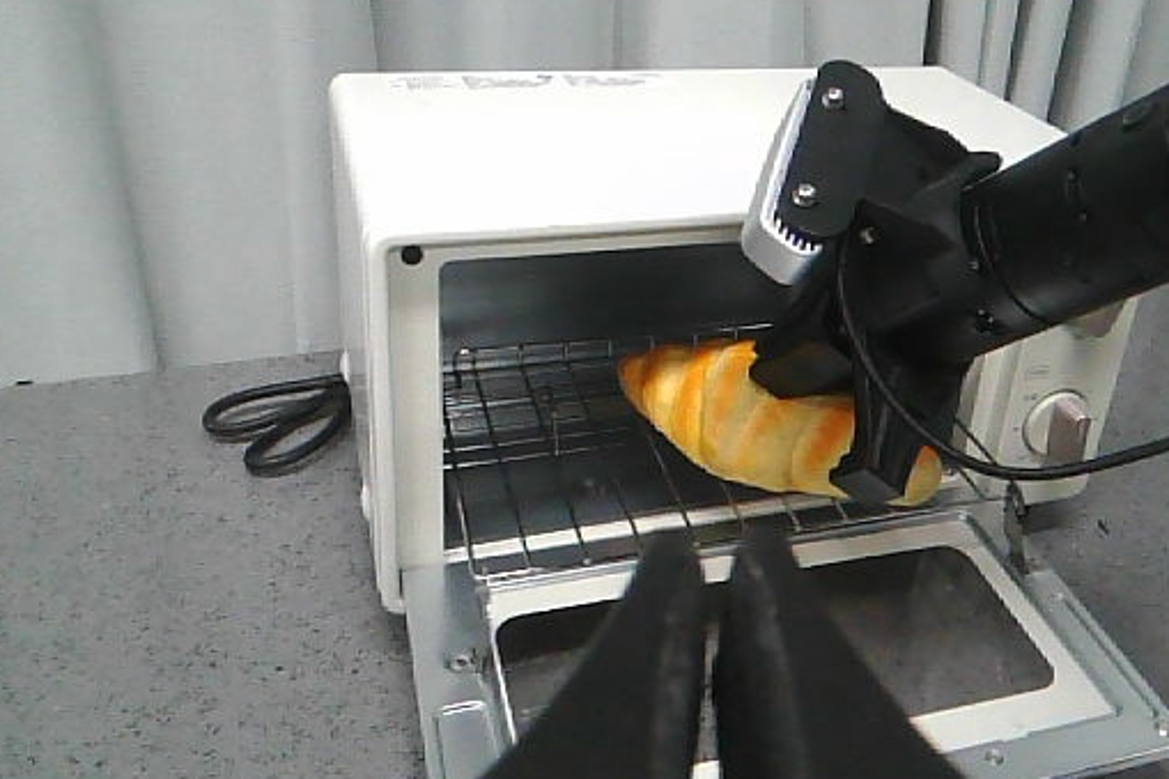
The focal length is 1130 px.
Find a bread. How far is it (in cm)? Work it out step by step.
Pixel: (761, 440)
Opposite edges: (725, 476), (745, 340)
Apparent span = √((745 - 725)² + (476 - 340)²) = 137 px
True span ≈ 6.0 cm
Depth = focal length · true span / apparent span = 1130 · 6.0 / 137 = 49.5 cm
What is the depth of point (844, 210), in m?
0.352
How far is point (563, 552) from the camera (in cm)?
50.3
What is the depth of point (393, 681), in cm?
48.5
